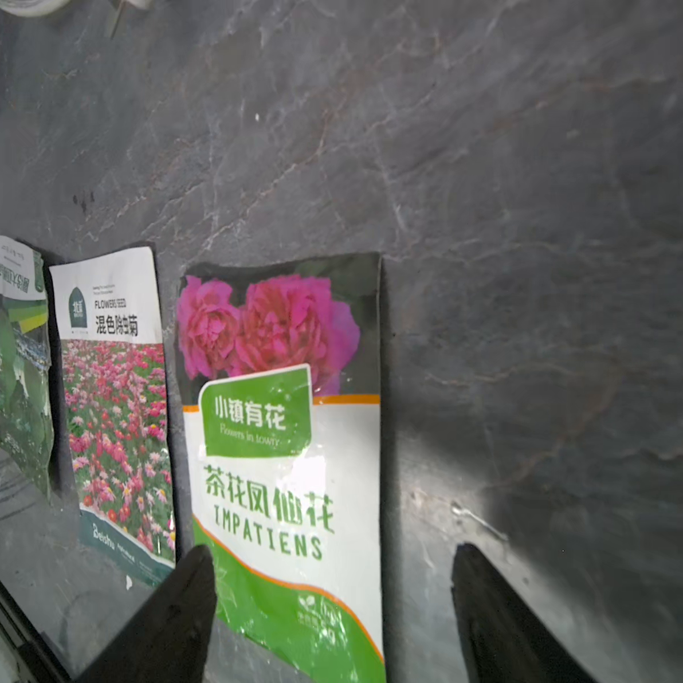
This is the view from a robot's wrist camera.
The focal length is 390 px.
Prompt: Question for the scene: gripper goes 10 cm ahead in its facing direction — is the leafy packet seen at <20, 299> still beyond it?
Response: Yes

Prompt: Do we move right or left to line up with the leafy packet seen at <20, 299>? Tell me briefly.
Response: Left for the leafy packet seen at <20, 299>.

